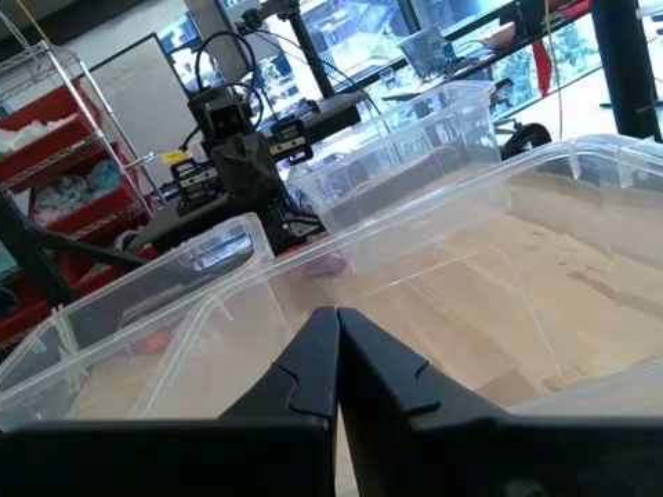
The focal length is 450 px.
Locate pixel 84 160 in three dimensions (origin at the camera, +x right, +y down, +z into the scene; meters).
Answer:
(-1.352, -0.481, 2.356)

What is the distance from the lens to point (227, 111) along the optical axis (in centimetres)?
56.8

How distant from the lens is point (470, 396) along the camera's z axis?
6.6 centimetres

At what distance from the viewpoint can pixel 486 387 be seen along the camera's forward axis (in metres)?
0.335

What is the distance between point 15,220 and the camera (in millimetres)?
665

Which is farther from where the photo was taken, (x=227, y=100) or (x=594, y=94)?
(x=594, y=94)

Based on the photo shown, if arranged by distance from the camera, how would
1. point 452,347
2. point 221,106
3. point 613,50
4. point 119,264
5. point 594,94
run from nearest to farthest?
point 452,347 < point 221,106 < point 119,264 < point 613,50 < point 594,94

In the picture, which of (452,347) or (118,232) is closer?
(452,347)

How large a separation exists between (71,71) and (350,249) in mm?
2860

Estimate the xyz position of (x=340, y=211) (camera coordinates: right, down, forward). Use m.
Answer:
(0.011, -0.048, 0.598)

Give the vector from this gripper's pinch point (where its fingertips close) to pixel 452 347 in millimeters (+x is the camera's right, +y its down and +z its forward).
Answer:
(100, 65, 280)

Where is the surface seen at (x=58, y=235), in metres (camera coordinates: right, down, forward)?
(-0.443, -0.021, 0.694)

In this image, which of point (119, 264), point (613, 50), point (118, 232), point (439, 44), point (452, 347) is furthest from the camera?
point (439, 44)

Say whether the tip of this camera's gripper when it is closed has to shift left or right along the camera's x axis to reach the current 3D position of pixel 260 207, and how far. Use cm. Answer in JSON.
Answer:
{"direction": "left", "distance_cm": 12.0}

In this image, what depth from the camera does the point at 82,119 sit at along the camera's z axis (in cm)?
217.7

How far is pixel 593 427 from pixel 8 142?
9.093 feet

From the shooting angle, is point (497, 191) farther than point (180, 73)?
No

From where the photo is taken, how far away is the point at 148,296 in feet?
1.893

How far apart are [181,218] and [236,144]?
0.754 metres

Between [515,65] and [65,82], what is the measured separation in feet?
8.378

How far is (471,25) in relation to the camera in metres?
2.745

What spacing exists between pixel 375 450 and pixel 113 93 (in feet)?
10.730

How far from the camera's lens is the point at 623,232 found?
419 mm

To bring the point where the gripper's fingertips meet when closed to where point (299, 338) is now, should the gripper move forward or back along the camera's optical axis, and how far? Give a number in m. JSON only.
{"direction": "back", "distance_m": 0.025}

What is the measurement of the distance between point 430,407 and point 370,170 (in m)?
0.538

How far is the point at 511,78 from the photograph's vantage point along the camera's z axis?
2.893 m

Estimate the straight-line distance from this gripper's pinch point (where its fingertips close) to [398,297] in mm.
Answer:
399
